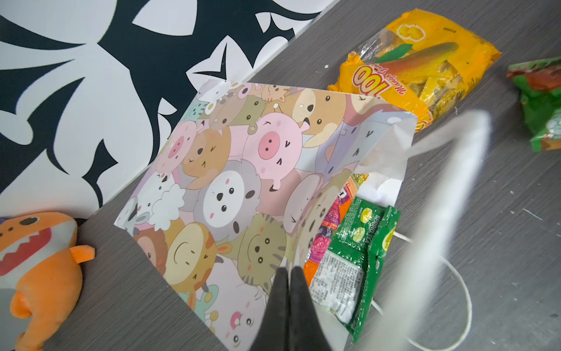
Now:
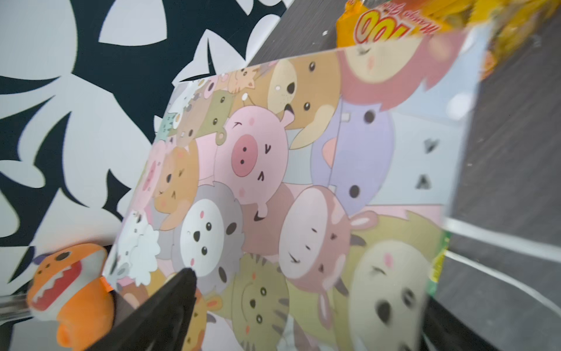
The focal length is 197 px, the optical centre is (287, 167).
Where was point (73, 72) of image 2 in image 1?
[99, 43]
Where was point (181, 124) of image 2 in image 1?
[214, 112]
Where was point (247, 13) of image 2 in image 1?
[263, 31]
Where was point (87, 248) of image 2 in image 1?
[57, 217]
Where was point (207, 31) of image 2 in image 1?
[227, 37]
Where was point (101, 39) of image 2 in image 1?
[134, 21]
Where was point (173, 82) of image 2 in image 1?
[186, 72]
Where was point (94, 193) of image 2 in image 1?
[78, 161]
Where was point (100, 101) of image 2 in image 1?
[115, 75]
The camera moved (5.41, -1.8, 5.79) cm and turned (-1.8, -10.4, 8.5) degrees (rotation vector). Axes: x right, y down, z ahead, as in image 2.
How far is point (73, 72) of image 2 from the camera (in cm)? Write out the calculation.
Match in image 1: (99, 43)
Lens distortion: small, but non-square pixels can throw off triangulation
Estimated depth ≈ 27.1 cm
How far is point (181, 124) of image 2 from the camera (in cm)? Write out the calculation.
Match in image 1: (214, 112)
Lens distortion: small
Corrected for the turn = (214, 112) rotated by (1.8, 10.4, -8.5) degrees = (245, 117)
Shift in x = 245 - 181 = 64 px
Pixels from centre = 245 - 287 = -42 px
Depth = (focal length * move right - pixels from centre * move ahead) / shift = (197 * 5.41 - (-42) * 5.79) / 64 = (1065.77 - (-243.18)) / 64 = 1308.95 / 64 = 20.5 cm
